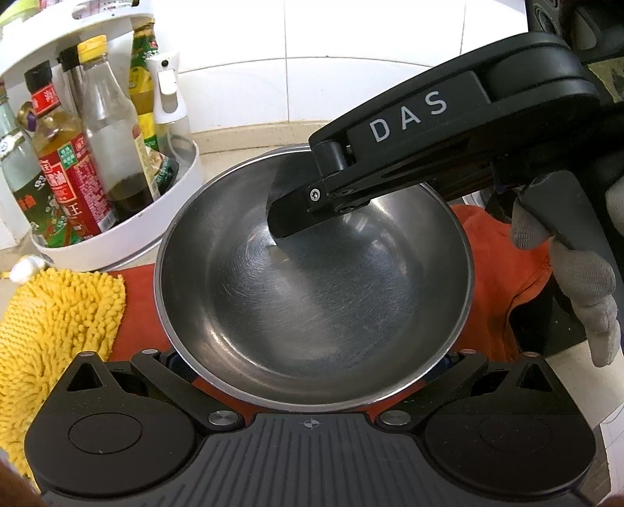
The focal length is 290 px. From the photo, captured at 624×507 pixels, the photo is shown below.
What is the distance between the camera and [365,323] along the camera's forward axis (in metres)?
0.125

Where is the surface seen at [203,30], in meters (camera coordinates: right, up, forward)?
(-0.177, 0.386, 0.340)

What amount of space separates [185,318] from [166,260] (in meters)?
0.024

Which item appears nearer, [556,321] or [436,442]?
[436,442]

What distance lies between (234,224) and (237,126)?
0.434 m

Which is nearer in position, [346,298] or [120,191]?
[346,298]

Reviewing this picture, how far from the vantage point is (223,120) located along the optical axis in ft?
1.548

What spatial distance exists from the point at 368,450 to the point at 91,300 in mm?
316

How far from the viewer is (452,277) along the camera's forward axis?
0.359ft

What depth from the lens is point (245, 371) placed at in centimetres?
11.0

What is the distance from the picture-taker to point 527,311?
244 millimetres

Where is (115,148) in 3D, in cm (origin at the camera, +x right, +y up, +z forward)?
(-20.4, 12.2, 23.5)

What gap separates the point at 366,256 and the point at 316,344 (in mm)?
47

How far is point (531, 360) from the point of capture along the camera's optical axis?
2.82 inches

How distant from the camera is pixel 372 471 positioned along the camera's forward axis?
4.4 centimetres

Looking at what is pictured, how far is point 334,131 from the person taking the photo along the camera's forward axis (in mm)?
72

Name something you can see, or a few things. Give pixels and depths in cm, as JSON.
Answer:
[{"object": "steel bowl", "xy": [316, 281], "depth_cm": 13.7}, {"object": "red cloth", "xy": [503, 269], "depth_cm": 27.0}]

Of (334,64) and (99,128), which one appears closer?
(99,128)
